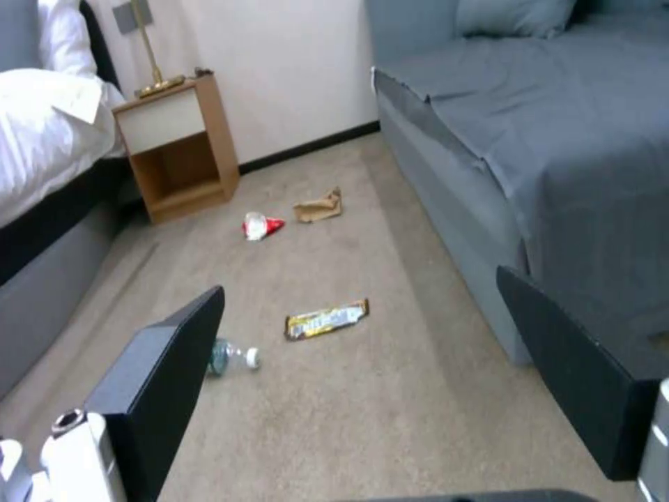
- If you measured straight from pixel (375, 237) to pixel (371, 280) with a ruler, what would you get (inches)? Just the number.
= 7.4
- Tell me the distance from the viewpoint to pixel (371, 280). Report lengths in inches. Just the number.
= 35.8
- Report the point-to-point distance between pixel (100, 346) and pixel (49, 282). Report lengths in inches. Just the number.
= 11.6
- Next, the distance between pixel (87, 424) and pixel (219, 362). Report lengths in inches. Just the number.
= 29.7
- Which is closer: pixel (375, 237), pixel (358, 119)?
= pixel (375, 237)
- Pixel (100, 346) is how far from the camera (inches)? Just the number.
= 39.2
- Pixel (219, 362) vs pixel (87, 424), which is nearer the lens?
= pixel (87, 424)
